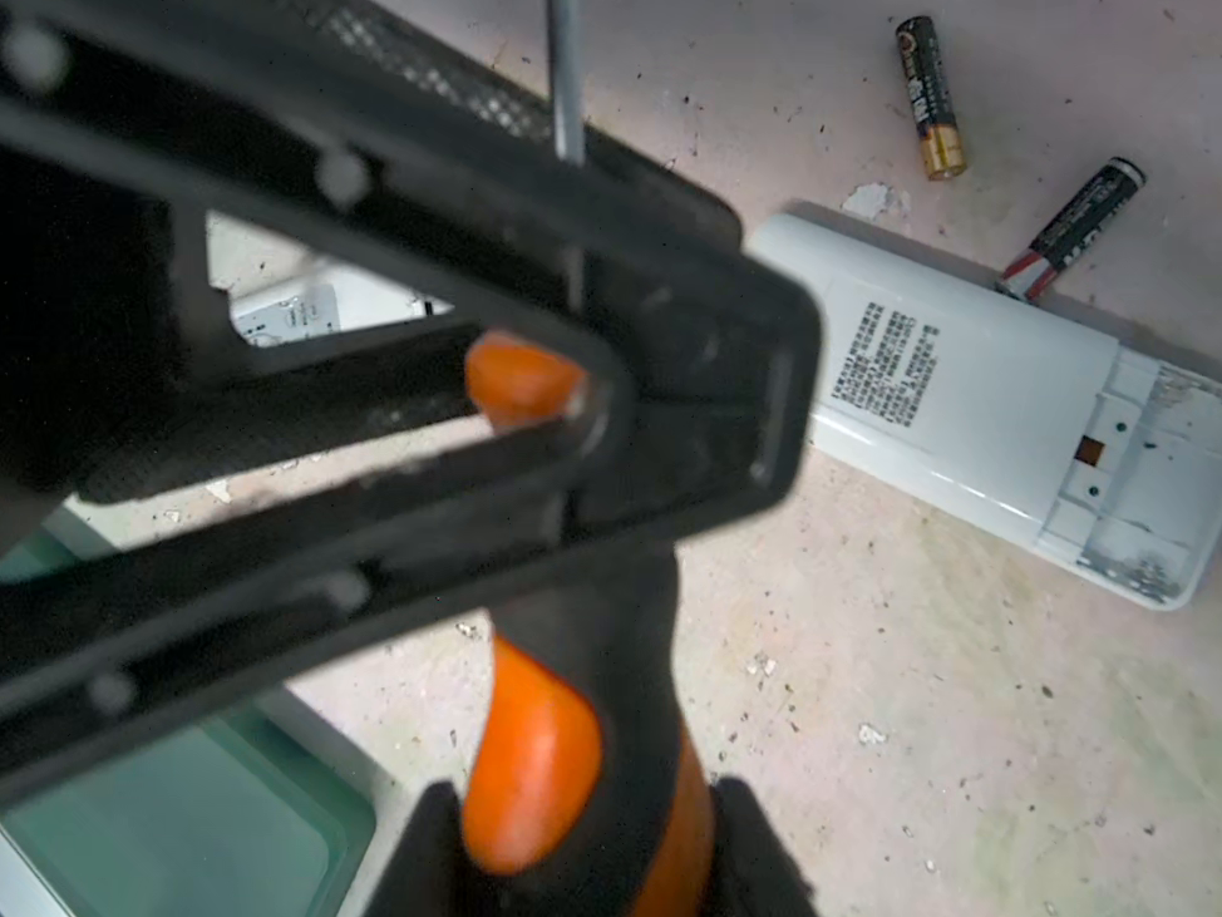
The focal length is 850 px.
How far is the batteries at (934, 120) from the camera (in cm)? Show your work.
Physical size ≈ 4.5 cm
Opposite edges: (911, 17), (948, 178)
Size in pixels = sqrt((948 - 911)^2 + (178 - 17)^2) = 165 px
Distance from the camera = focal length * physical size / size in pixels = 850 * 4.5 / 165 = 23.2 cm
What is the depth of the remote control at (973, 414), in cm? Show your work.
Physical size ≈ 5.4 cm
Opposite edges: (931, 504), (1028, 302)
Size in pixels = sqrt((1028 - 931)^2 + (504 - 302)^2) = 224 px
Distance from the camera = focal length * physical size / size in pixels = 850 * 5.4 / 224 = 20.5 cm
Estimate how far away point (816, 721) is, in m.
0.231
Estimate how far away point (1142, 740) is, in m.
0.208
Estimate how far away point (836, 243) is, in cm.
23.1
